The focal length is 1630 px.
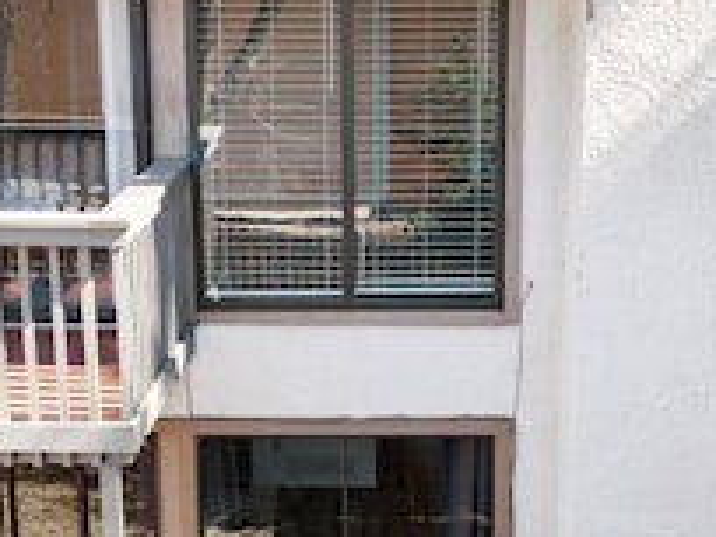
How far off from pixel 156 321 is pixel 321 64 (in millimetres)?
1738

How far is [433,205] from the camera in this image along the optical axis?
922 centimetres

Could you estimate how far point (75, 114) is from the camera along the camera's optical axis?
30.2ft

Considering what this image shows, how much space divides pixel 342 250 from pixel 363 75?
995 millimetres

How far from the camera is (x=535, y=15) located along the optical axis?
8895 millimetres

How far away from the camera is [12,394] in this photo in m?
8.06

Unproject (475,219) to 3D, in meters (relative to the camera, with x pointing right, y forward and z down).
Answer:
(0.67, 9.23, -0.28)

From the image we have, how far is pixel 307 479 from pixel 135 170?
2.05 meters

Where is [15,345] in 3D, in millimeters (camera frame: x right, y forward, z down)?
(-1879, 8963, 427)

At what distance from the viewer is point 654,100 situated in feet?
27.3

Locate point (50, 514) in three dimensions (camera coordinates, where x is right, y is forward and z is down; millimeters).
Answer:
(-1819, 9603, 1457)

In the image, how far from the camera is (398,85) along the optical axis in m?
9.08

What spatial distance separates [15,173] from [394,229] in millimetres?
2172

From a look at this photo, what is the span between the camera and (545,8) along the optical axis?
8.88 m

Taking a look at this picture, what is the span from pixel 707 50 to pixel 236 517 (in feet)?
12.5

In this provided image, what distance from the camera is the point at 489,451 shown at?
9.52m

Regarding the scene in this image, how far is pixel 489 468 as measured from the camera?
9.55 meters

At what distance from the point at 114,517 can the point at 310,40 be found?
2850 millimetres
